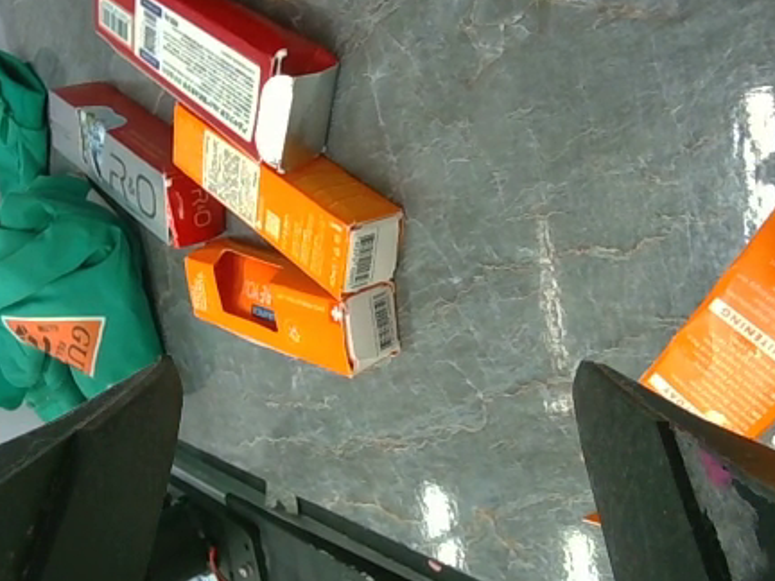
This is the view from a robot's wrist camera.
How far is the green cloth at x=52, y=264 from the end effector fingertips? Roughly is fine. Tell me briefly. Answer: From the fingertips, the distance to the green cloth at x=52, y=264 comes to 0.44 meters.
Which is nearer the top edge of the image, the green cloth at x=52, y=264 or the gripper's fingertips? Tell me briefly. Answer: The green cloth at x=52, y=264 is nearer the top of the image than the gripper's fingertips.
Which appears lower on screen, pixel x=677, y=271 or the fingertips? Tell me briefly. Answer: The fingertips are lower in the picture.
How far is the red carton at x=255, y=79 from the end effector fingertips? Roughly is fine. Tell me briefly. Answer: From the fingertips, the distance to the red carton at x=255, y=79 comes to 0.20 meters.
